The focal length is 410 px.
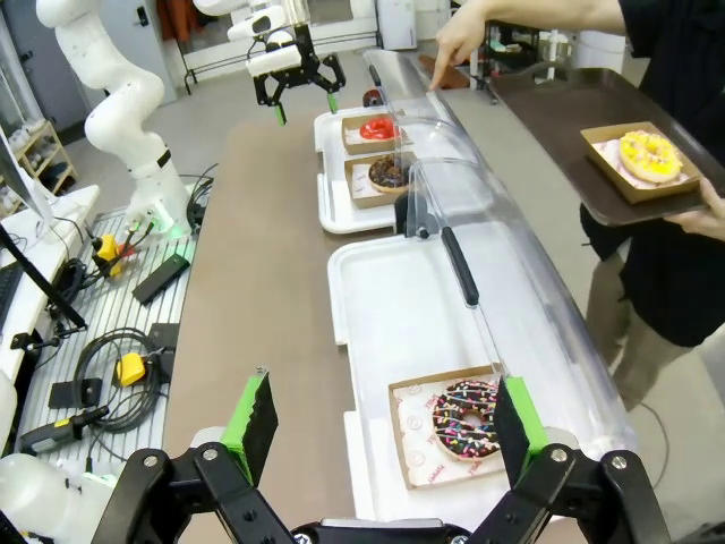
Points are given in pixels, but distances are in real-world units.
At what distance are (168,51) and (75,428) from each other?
4.15 metres

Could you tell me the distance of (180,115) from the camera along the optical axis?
10.859 ft

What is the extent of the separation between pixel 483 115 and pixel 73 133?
434.0cm

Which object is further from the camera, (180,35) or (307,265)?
(180,35)

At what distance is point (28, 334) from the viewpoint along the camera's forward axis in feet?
2.44

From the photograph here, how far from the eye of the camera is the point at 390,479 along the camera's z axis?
1.387ft

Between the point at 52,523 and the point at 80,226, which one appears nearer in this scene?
the point at 52,523

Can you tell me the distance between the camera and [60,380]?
2.377 ft

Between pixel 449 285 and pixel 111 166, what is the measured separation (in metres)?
3.44

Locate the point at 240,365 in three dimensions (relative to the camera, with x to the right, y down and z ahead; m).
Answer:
(-0.174, 0.121, 0.558)

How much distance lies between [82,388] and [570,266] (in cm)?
185.4

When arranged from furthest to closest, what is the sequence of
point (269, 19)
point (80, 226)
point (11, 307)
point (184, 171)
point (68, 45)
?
point (184, 171) → point (80, 226) → point (11, 307) → point (68, 45) → point (269, 19)

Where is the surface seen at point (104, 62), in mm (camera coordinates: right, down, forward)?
(-566, -476, 679)

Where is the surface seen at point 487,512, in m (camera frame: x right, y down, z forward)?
(0.137, 0.255, 0.387)

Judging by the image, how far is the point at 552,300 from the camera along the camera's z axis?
1.307 feet

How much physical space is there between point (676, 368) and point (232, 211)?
1680mm

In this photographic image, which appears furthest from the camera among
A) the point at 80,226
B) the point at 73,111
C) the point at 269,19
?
the point at 73,111

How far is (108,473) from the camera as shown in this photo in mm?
576

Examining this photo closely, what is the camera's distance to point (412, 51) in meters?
3.75

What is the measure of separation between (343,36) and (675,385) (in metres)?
4.16

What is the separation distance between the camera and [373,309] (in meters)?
0.59

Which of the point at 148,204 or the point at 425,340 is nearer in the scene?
the point at 425,340

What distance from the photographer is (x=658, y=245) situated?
0.52 meters
